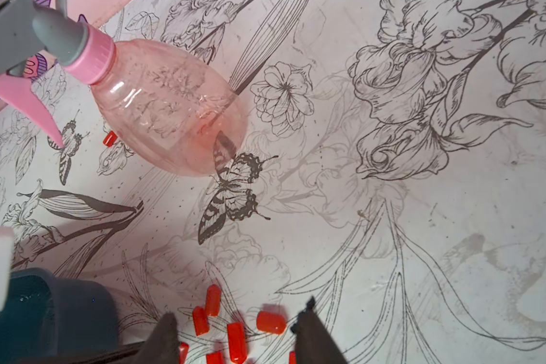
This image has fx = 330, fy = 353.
The gap from the gripper tips to the spray bottle near (167, 114) is around 5.8 inches.
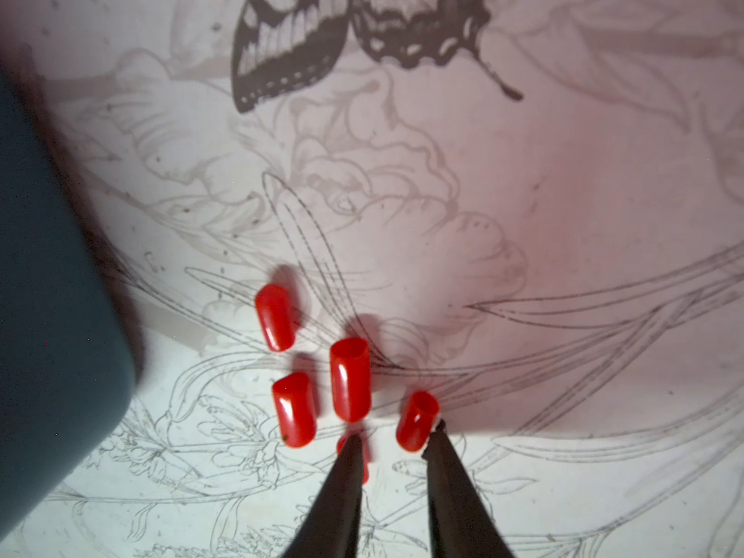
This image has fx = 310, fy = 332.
The gap from the gripper tips to the storage box near (30, 289) is around 4.2 inches.
